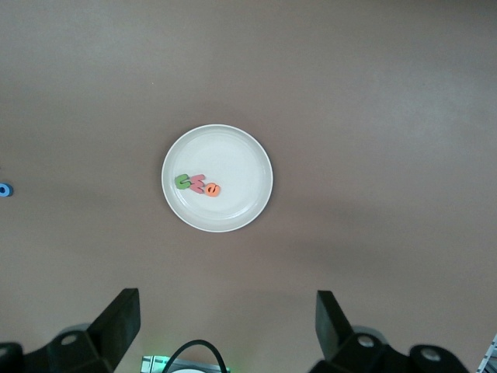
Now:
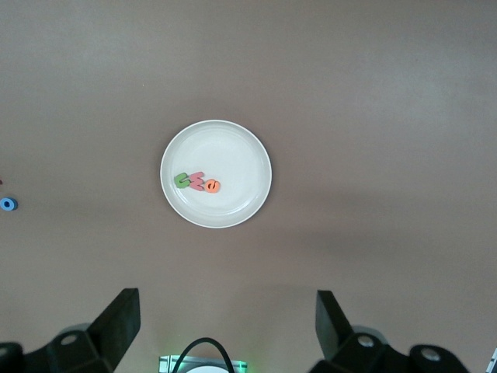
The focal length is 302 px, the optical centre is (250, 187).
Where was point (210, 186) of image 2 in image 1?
[210, 189]
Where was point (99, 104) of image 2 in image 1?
[106, 98]
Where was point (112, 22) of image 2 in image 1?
[128, 19]
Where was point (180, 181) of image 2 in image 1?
[181, 182]
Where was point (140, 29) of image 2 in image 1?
[155, 27]
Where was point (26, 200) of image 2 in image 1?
[22, 188]
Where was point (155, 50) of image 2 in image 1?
[168, 50]
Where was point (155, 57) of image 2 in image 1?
[167, 57]
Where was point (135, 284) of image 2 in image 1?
[126, 281]
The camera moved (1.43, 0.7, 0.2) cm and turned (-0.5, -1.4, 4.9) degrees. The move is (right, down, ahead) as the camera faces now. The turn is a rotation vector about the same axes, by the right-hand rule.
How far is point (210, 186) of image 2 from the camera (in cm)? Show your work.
Same point in image 1: (210, 189)
Lens distortion: small
Corrected for the turn = (210, 189) rotated by (0.5, 1.4, -4.9) degrees = (218, 189)
Shift in x = 218 - 210 = 8 px, too small to triangulate
Depth ≈ 56.1 cm
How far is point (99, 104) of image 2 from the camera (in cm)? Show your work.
Same point in image 1: (106, 98)
Lens distortion: small
Corrected for the turn = (106, 98) rotated by (0.5, 1.4, -4.9) degrees = (108, 108)
Shift in x = 108 - 99 = 9 px, too small to triangulate
Depth ≈ 52.1 cm
